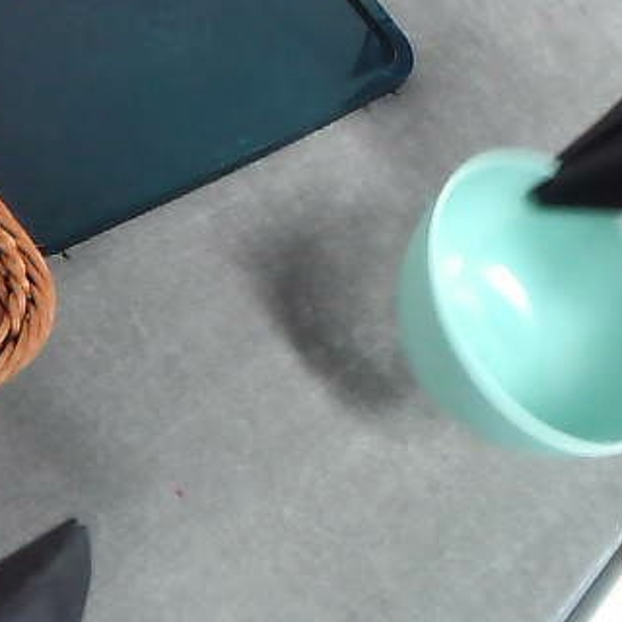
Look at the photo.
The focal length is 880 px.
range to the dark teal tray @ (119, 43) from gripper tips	35.8cm
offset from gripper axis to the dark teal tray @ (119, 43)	left: 11.5cm, up: 5.0cm
